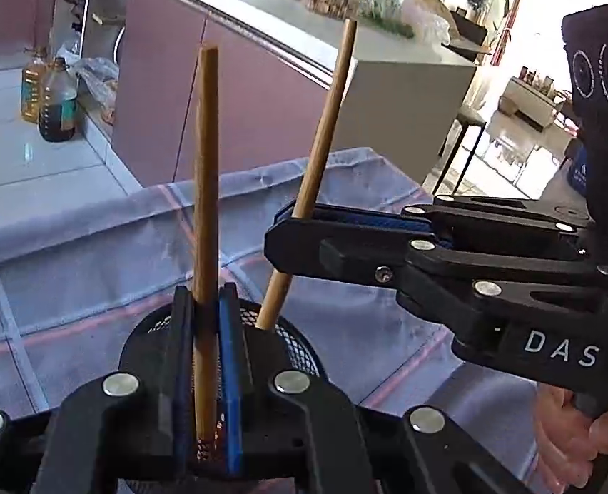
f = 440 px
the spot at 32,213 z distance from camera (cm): 123
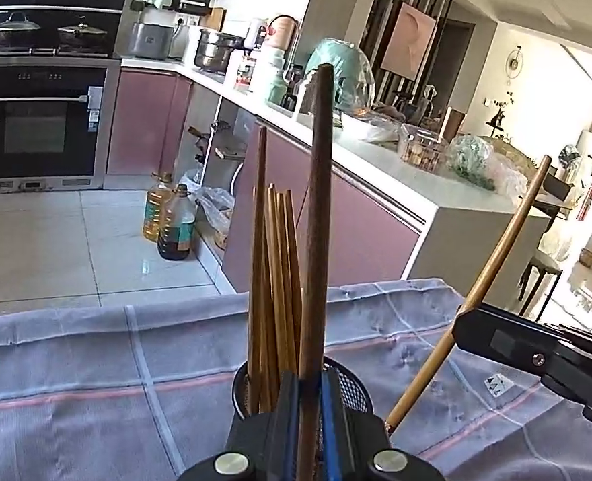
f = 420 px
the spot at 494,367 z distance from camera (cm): 46
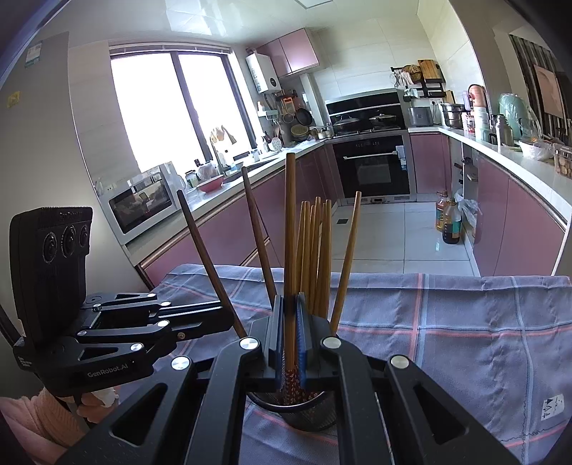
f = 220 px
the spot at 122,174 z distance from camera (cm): 101
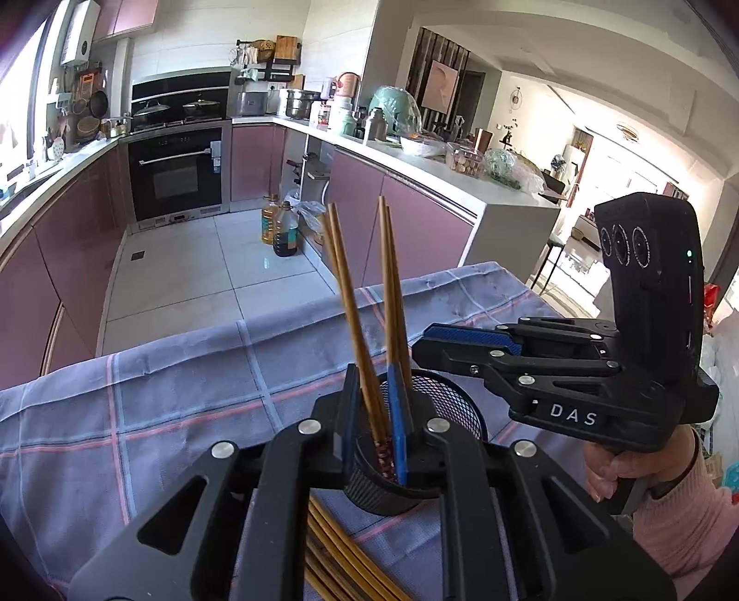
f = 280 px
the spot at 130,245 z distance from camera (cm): 151
